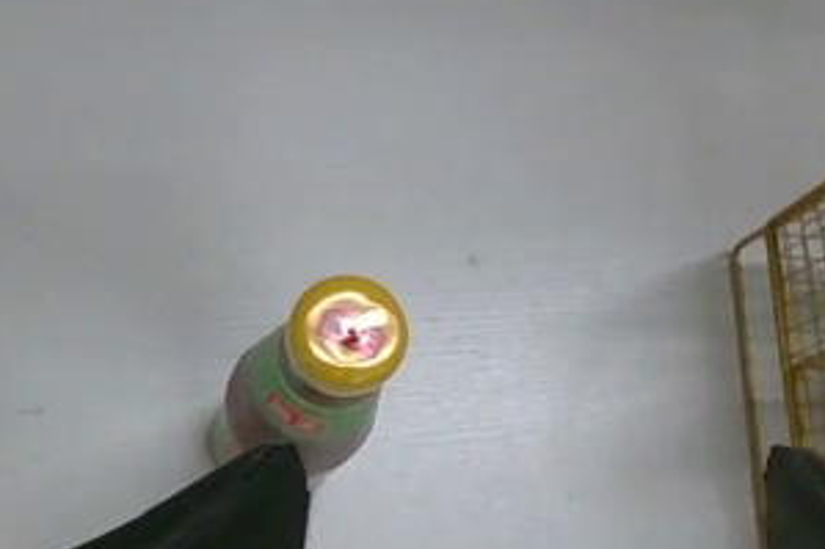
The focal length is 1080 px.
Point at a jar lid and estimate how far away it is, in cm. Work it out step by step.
Location: (343, 329)
Edges: (288, 336), (406, 336)
Apparent span = 406 - 288 = 118 px
True span ≈ 3.2 cm
Depth = focal length * true span / apparent span = 1080 * 3.2 / 118 = 29.3 cm
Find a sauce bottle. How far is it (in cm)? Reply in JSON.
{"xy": [307, 384], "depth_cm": 31.3}
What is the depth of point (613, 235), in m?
0.56
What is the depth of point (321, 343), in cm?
29.5
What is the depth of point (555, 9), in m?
0.58
